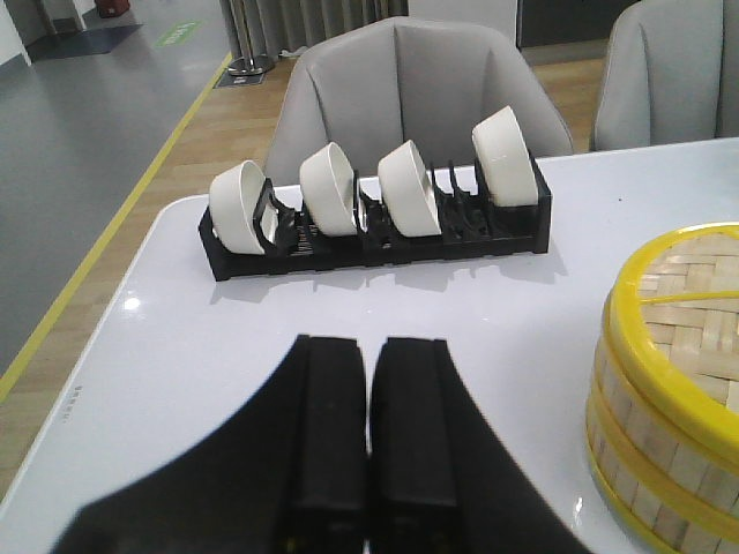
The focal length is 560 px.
depth from camera for the spot at <628, 244>
Answer:
66.0 centimetres.
The spot at <210, 199> — depth?
Answer:
64.8 centimetres.
Quick one: depth of the spot at <440, 187>?
Answer:
80.4 centimetres.
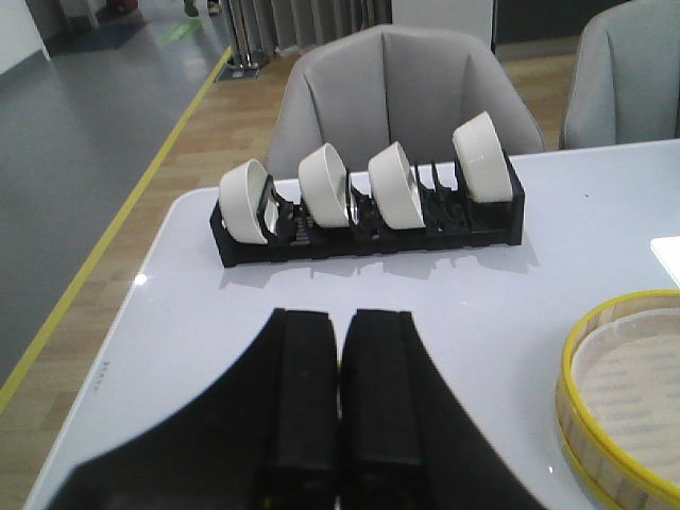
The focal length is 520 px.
depth from camera for the spot at <248, 452>
Answer:
6.8 centimetres.
The spot at <649, 302> — depth?
Answer:
49.8 centimetres.
Quick one: depth of the spot at <324, 60>?
Answer:
93.8 centimetres.
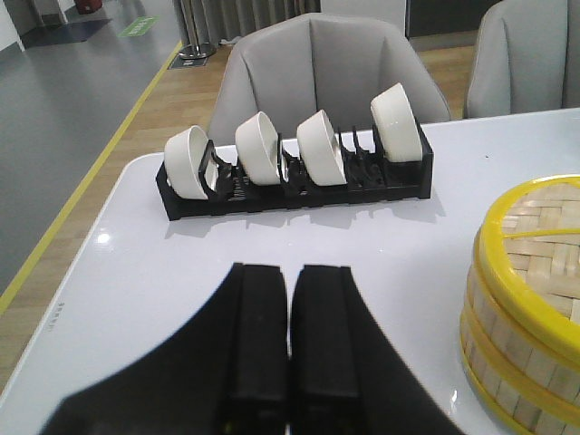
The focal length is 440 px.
depth from camera for the spot at <488, 377>
Answer:
39.2 centimetres.
The spot at <38, 211> — depth?
Answer:
215.3 centimetres.
Quick one: depth of the spot at <523, 397>?
Answer:
35.7 centimetres.
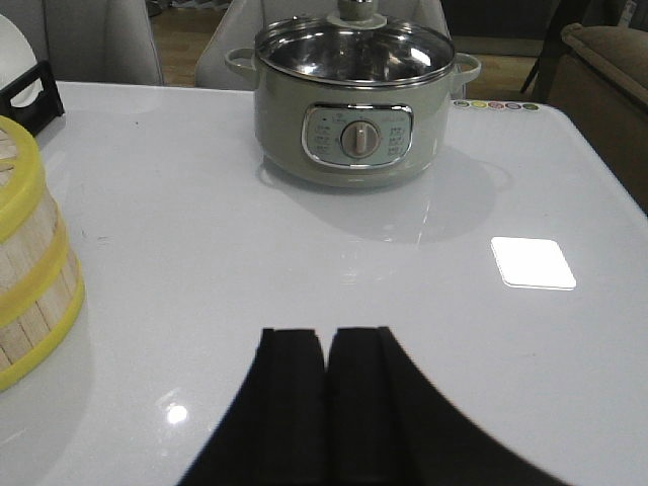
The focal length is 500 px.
depth from camera for the spot at <612, 219>
Answer:
58.9 centimetres.
The spot at <86, 140> — depth?
Answer:
68.4 centimetres.
Quick one: depth of the spot at <540, 111>?
Answer:
81.3 centimetres.
